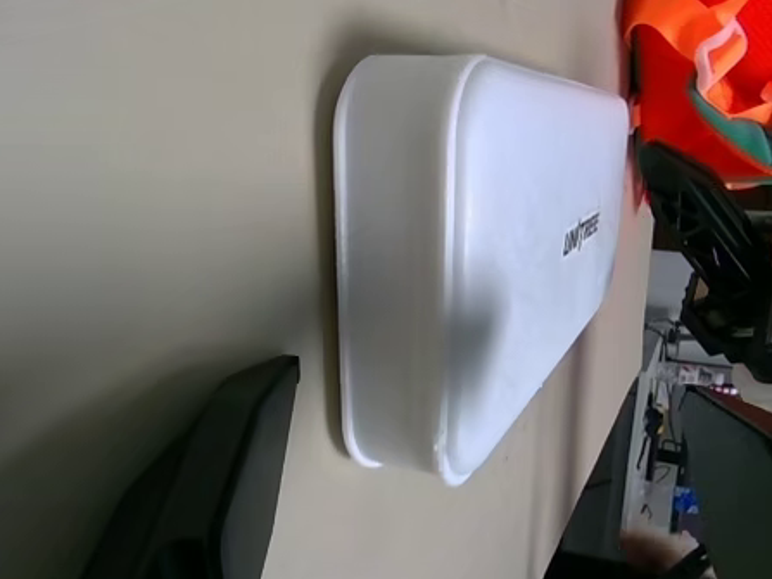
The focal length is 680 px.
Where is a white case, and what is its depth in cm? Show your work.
Position in the image: (480, 165)
Endpoints: (451, 482), (487, 57)
Span in pixels = sqrt((487 - 451)^2 + (482 - 57)^2) = 427 px
Physical span ≈ 8.5 cm
Depth = focal length * physical span / span in pixels = 680 * 8.5 / 427 = 13.5 cm
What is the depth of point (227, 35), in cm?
10.7
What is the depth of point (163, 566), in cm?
7.6
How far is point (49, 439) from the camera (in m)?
0.088
